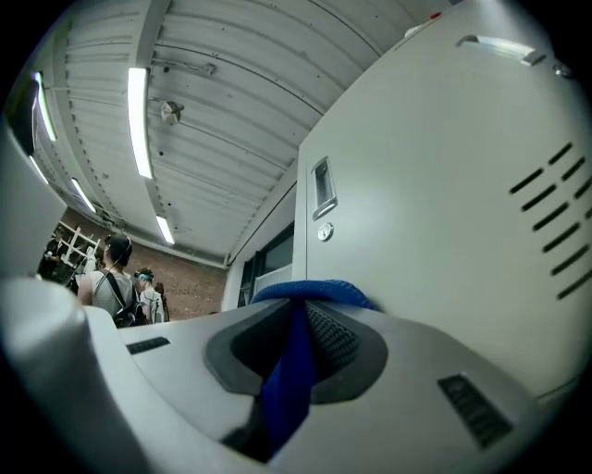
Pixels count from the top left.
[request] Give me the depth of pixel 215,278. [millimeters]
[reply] Maybe 3966 mm.
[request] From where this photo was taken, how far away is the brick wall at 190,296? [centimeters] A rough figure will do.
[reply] I'd say 333 cm.
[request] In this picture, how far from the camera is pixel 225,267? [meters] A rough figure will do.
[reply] 4.09 m.
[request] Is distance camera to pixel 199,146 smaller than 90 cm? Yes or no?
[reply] no
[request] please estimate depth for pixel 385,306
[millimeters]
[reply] I'd say 72 mm.
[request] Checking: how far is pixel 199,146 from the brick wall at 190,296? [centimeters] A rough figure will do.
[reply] Somewhere around 412 cm.
